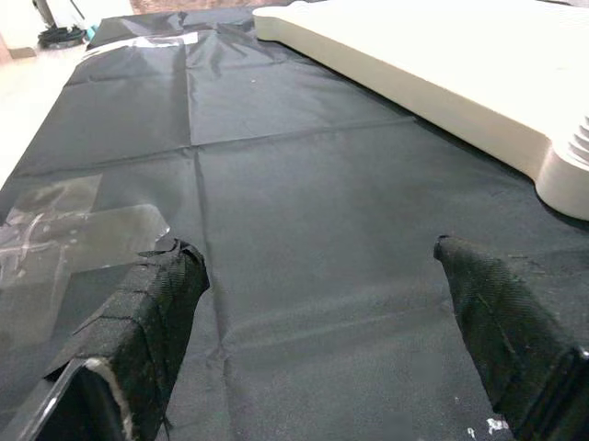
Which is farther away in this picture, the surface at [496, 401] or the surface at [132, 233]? The surface at [132, 233].
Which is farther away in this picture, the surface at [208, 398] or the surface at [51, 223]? The surface at [51, 223].
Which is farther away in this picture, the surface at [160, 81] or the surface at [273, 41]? The surface at [273, 41].
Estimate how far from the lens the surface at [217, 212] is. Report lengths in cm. 26.5 centimeters.
